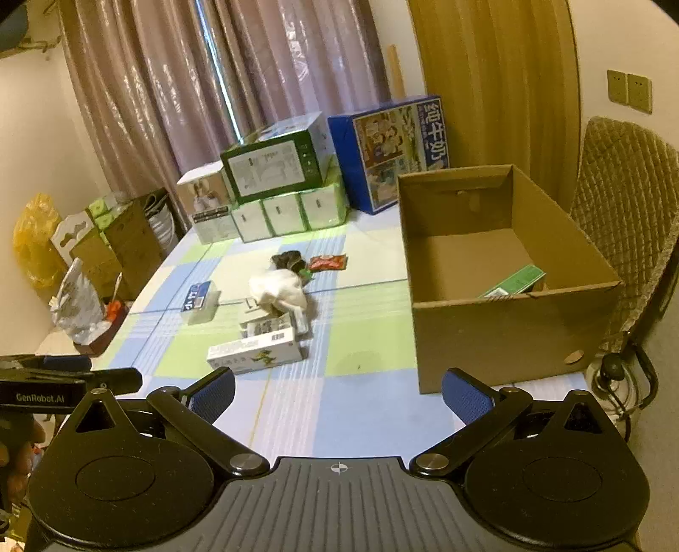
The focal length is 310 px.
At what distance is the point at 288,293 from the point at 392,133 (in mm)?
428

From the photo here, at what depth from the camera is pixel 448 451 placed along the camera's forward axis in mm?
60

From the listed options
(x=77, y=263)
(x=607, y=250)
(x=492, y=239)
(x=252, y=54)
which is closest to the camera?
(x=492, y=239)

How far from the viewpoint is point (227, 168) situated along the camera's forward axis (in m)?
0.620

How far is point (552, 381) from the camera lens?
292 mm

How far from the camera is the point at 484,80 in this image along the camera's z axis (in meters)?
0.636

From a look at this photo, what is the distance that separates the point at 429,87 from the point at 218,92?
46.78 inches

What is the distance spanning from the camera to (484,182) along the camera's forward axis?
1.584 feet

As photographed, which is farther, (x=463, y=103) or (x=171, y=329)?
(x=463, y=103)

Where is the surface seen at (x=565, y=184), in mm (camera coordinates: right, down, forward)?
(739, -358, 798)

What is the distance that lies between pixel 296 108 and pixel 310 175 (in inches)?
42.02

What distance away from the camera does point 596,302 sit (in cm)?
22.4

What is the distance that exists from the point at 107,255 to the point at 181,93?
960 millimetres

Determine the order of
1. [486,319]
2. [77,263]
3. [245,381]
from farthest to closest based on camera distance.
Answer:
1. [77,263]
2. [245,381]
3. [486,319]

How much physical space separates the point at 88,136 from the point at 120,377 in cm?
221.3

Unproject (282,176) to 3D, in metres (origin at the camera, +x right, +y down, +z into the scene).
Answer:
(-0.117, -0.245, 0.629)

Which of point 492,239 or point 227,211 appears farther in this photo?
point 227,211

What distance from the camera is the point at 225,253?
0.720m

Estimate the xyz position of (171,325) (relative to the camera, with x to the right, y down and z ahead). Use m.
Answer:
(-0.320, 0.061, 0.548)

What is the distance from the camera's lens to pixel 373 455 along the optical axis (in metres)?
0.290

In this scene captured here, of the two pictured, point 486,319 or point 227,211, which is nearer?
point 486,319

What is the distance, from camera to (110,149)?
152.0 centimetres
